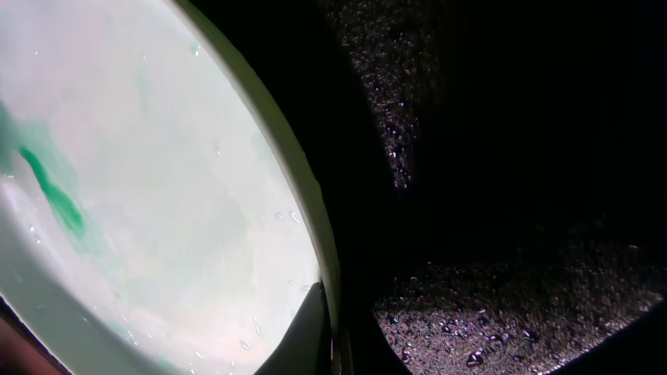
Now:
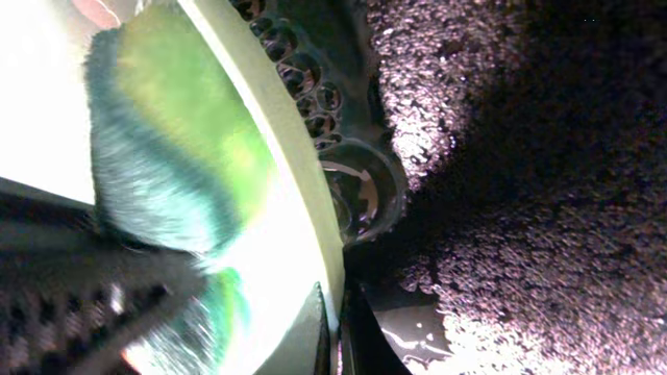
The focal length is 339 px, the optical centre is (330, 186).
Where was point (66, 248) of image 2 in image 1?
moved
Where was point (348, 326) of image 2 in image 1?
on the gripper
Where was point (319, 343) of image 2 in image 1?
on the gripper
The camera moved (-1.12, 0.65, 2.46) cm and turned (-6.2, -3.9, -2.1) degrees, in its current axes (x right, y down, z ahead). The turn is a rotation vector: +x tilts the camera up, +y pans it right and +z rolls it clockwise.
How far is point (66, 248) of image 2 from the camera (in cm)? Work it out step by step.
Match in image 1: it moved, so can't triangulate
Estimated depth ≈ 7.6 cm
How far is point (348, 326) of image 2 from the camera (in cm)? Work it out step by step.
Match in image 1: it moves with the camera, so can't triangulate
Estimated depth ≈ 6.9 cm
